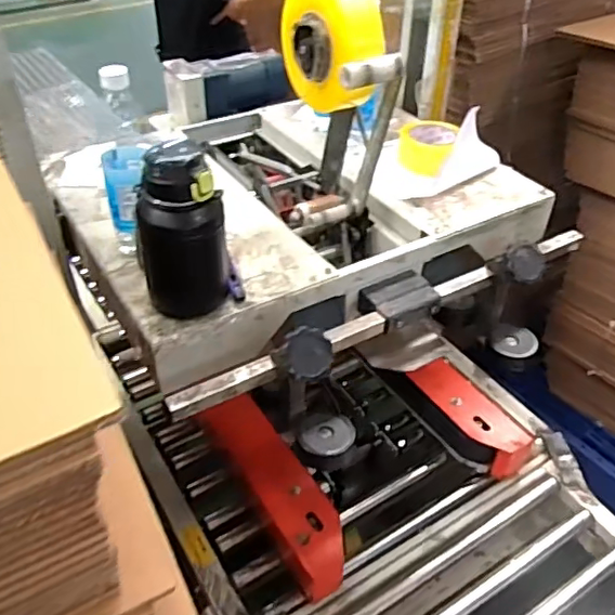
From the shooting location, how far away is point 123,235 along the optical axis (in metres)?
0.84

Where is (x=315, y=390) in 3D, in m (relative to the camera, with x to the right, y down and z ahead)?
(0.017, 0.174, 1.304)

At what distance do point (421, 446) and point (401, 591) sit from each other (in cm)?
28.7

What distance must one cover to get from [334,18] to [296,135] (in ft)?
1.43

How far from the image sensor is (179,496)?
1.10 meters

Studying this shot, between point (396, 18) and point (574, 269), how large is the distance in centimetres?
78.2

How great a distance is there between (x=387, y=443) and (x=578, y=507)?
352 mm

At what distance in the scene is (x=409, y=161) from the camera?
1.03 m

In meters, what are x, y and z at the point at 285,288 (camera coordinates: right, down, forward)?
(-0.029, -0.025, 0.808)

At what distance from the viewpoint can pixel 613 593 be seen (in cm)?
103.5

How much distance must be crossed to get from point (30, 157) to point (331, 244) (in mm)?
466

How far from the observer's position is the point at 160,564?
1.539ft

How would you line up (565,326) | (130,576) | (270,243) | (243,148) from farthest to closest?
(565,326) > (243,148) > (270,243) > (130,576)

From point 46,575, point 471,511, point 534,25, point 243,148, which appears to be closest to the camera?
point 46,575

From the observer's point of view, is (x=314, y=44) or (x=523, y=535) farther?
(x=523, y=535)

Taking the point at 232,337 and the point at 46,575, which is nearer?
the point at 46,575

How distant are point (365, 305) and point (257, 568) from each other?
0.47 m

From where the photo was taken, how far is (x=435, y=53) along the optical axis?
1146 millimetres

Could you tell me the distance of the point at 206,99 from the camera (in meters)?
1.23

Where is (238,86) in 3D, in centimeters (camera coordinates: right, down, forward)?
(-14.0, -45.1, 126.7)

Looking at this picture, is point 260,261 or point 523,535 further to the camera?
point 523,535

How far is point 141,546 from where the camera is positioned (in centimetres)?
47.7

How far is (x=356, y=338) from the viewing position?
2.723 ft
